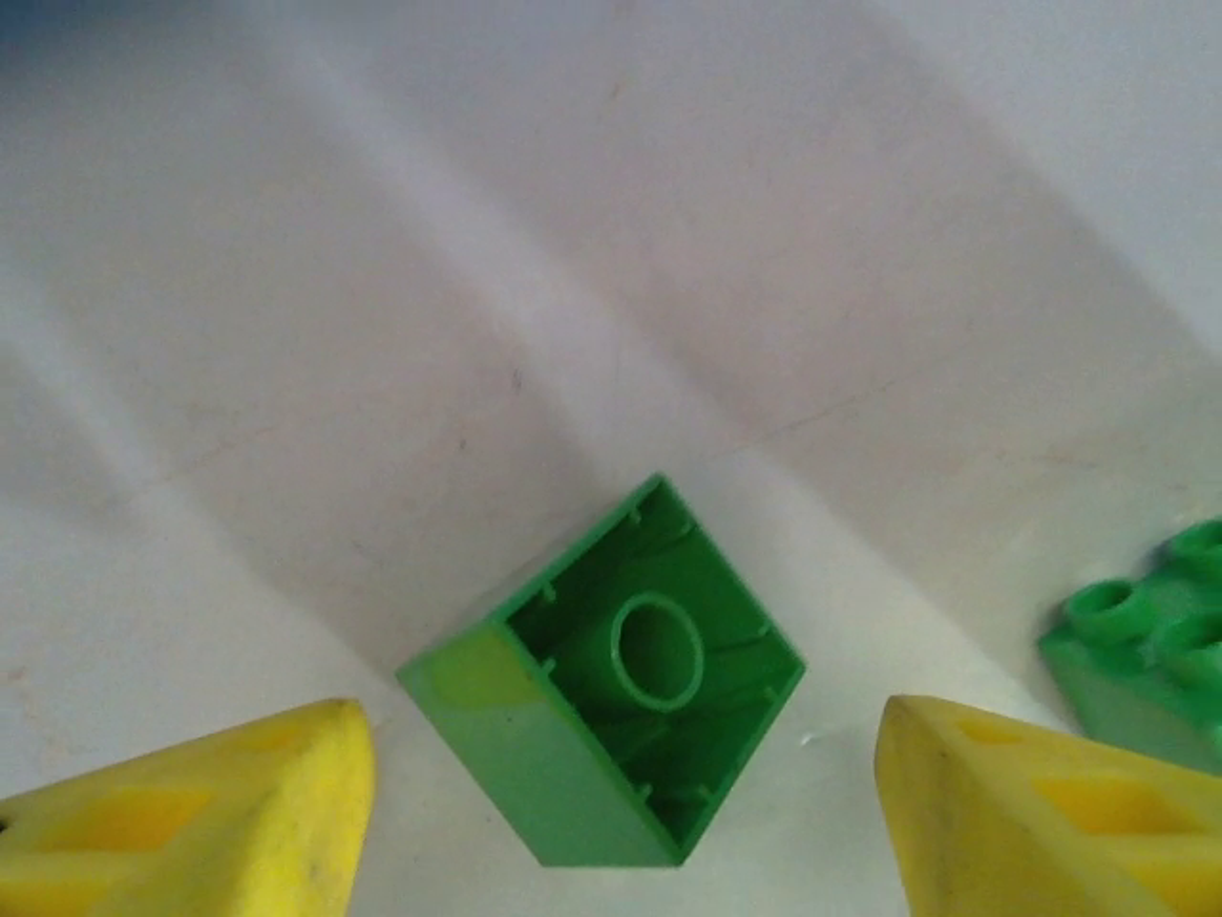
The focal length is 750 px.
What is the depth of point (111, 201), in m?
0.104
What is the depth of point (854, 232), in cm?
10.3
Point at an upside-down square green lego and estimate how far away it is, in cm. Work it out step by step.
Position in the image: (611, 669)
Endpoints: (530, 578), (715, 814)
Size in pixels = √((715 - 530)² + (814 - 578)²) = 300 px
True size ≈ 3.1 cm
Distance = focal length × true size / size in pixels = 750 × 3.1 / 300 = 7.8 cm
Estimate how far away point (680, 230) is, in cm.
10.3
